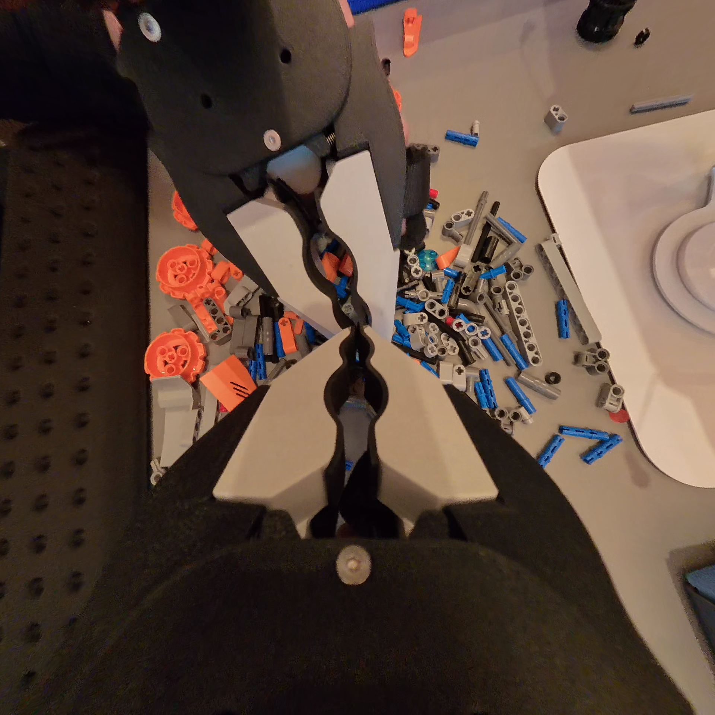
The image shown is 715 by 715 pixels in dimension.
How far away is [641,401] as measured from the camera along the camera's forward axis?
0.565 ft

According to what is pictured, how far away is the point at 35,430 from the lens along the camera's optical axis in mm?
181

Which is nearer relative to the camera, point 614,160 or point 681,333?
point 681,333

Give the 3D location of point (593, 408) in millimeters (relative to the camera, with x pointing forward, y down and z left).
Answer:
(177, 30, -139)

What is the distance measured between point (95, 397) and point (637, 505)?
31.8 cm

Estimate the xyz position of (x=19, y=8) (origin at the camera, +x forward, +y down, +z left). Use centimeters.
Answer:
(16.3, -19.0, 18.4)

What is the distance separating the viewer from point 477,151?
0.218 meters

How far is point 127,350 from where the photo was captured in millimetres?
194

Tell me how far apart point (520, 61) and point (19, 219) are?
15.29 inches

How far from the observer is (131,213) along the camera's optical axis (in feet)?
0.717

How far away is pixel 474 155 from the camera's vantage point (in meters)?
0.218

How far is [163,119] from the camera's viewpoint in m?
0.105

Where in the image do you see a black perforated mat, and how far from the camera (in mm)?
(58, 348), 191 mm

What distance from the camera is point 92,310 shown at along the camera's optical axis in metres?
0.194

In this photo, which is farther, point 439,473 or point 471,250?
point 471,250

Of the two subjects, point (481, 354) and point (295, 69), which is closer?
point (295, 69)

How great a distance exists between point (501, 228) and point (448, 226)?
34mm

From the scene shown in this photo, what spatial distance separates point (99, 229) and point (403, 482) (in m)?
0.262
